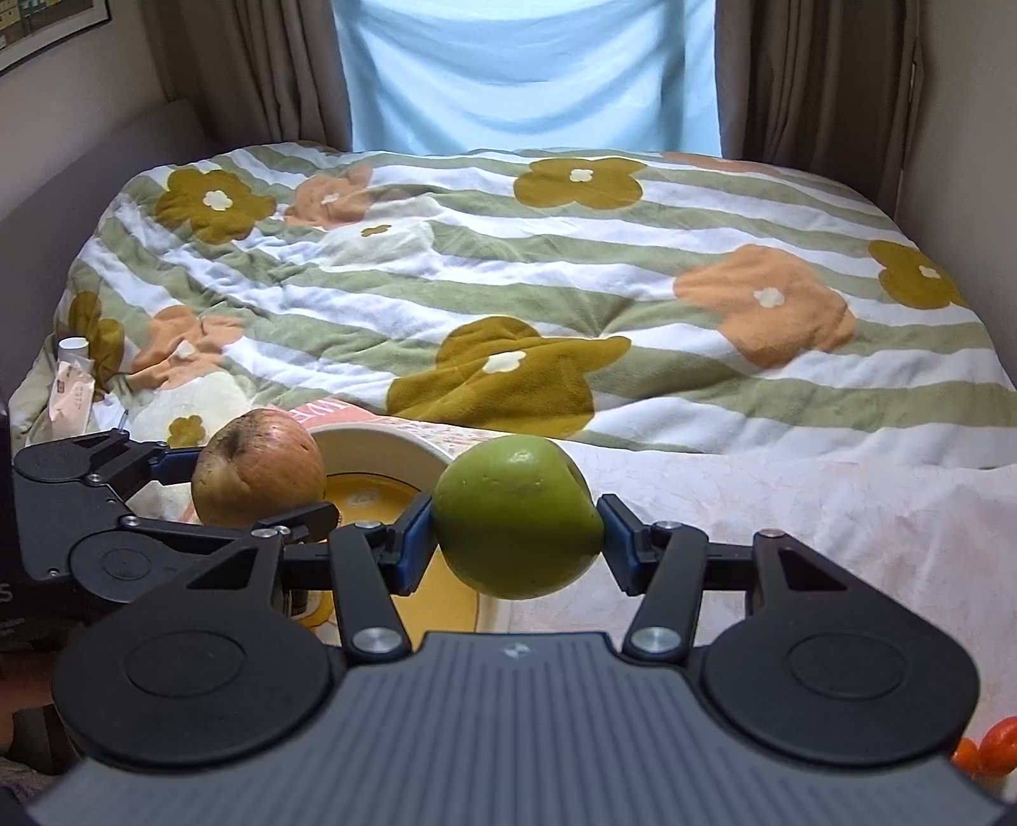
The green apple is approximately 43 mm in width.
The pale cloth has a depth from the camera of 239 mm.
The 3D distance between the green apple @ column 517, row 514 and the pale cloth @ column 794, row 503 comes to 211 mm.
